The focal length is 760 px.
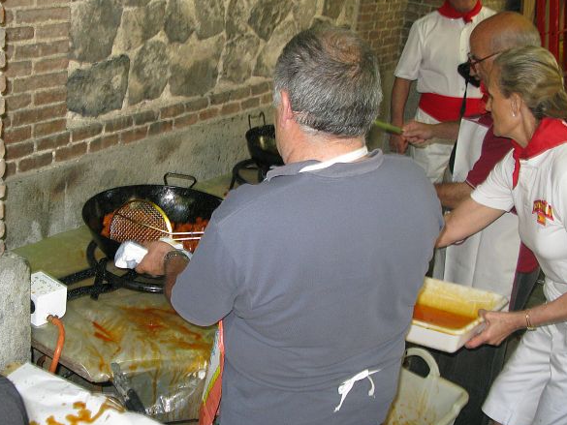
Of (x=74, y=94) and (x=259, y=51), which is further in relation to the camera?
(x=259, y=51)

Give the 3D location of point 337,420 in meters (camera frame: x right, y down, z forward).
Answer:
(0.17, 0.64, 2.33)

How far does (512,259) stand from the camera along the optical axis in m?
3.76

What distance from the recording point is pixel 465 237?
142 inches

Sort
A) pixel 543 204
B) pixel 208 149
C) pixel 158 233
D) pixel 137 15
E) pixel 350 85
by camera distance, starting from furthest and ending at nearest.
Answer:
pixel 208 149, pixel 137 15, pixel 158 233, pixel 543 204, pixel 350 85

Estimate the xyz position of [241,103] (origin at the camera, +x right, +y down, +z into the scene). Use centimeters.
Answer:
(-31, -81, 562)

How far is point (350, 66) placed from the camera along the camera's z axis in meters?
2.07

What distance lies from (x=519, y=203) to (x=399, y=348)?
103cm

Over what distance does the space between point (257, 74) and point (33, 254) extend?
252cm

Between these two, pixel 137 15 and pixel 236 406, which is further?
pixel 137 15

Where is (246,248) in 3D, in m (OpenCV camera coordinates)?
(-0.09, 0.09, 1.94)

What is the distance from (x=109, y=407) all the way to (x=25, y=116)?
190cm

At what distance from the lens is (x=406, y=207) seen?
214 cm

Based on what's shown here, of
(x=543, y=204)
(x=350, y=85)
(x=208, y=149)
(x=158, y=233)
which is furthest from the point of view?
(x=208, y=149)

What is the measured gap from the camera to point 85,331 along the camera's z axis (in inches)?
124

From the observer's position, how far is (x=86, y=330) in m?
3.15

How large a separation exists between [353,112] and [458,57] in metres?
4.09

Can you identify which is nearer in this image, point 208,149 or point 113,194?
point 113,194

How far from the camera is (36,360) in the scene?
332 centimetres

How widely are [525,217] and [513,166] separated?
247mm

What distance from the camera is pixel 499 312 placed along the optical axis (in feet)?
10.4

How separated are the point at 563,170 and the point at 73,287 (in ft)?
7.09

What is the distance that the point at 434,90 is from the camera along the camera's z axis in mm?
6070
